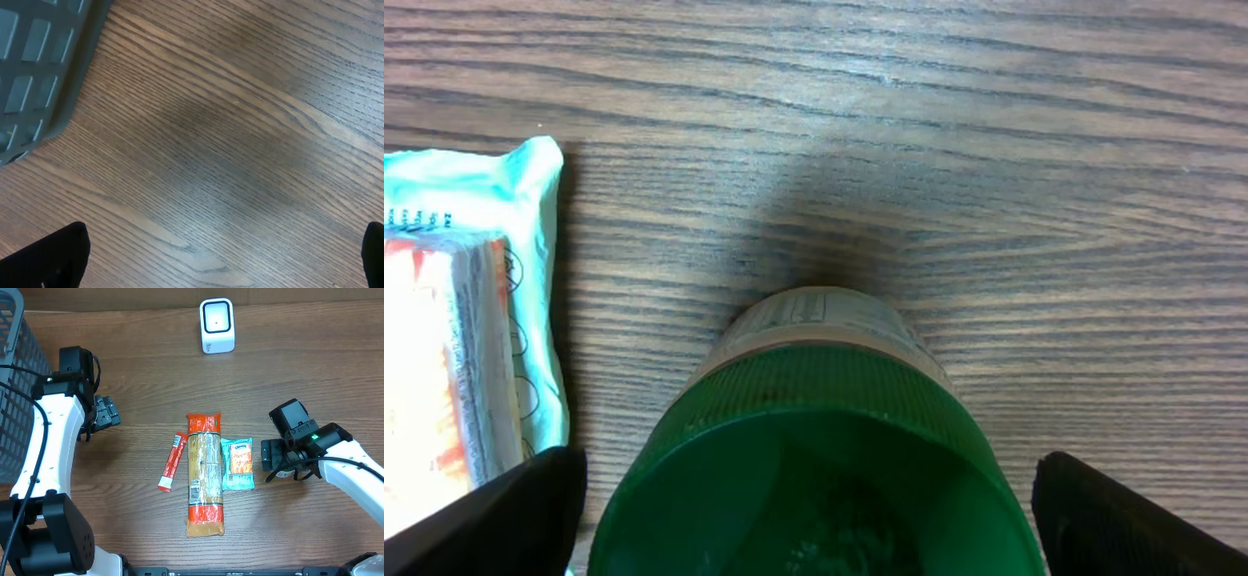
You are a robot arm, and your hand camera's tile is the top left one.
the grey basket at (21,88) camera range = 17.0 cm.
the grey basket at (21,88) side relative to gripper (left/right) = Left.
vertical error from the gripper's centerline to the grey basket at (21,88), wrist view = Up 3.1 cm.
